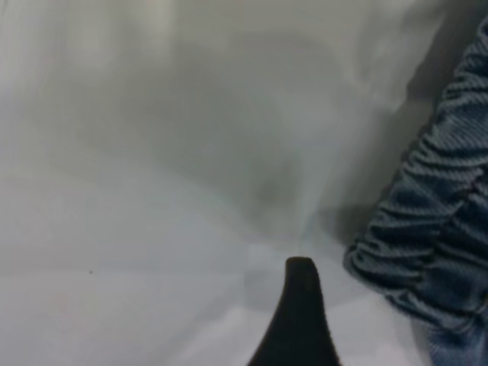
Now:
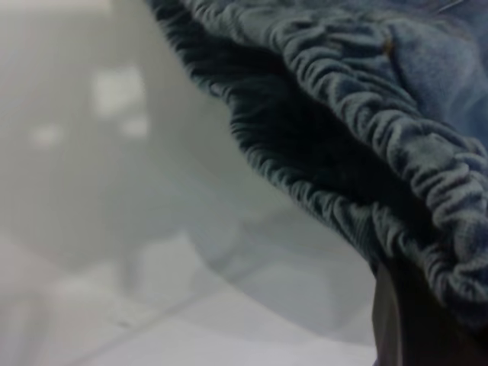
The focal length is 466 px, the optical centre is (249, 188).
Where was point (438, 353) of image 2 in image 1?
on the gripper
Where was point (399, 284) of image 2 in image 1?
on the gripper
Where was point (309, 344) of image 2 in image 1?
out of view
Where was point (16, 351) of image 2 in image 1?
out of view
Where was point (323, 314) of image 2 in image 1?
out of view
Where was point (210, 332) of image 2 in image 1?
out of view
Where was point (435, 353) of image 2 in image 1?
on the gripper
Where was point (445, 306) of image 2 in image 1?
on the gripper
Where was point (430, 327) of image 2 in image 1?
on the gripper
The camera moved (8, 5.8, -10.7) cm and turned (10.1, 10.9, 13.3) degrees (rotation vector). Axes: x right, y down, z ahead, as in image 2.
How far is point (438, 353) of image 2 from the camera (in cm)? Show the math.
Match in image 1: it moves with the camera, so can't triangulate
Estimated depth: about 8.1 cm
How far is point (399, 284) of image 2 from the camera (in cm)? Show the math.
Match in image 1: it moves with the camera, so can't triangulate
Estimated depth: about 10.8 cm
